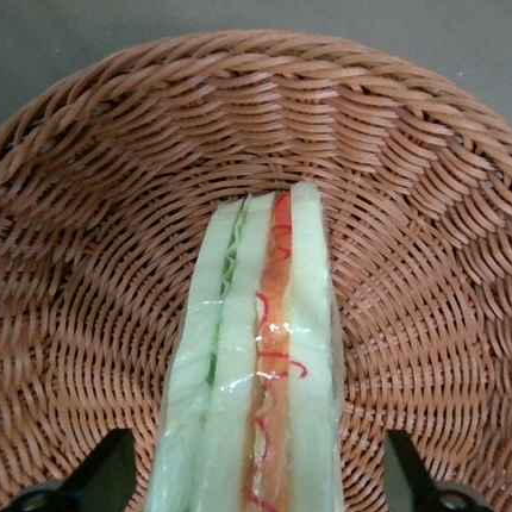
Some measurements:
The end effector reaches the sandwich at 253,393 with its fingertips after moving 0.1cm left, 2.8cm up and 2.5cm back.
